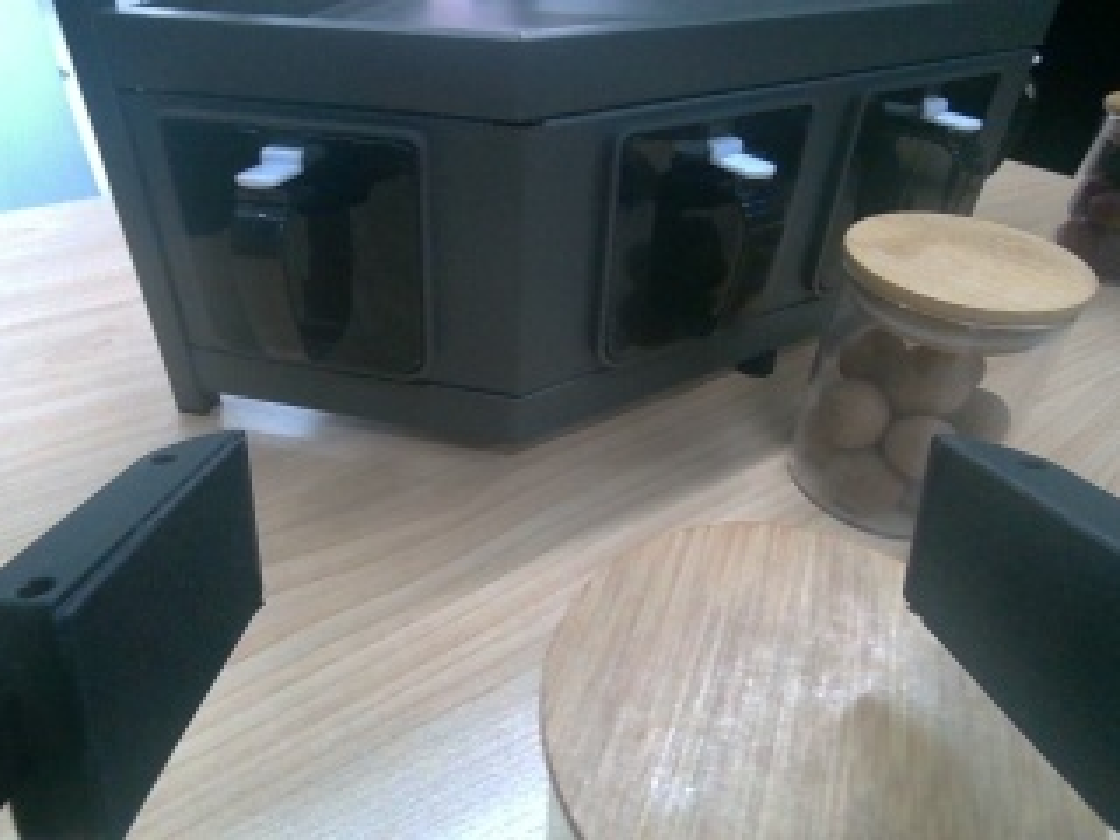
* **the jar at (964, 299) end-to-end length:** 3.8 inches
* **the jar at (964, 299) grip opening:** 2.3 inches
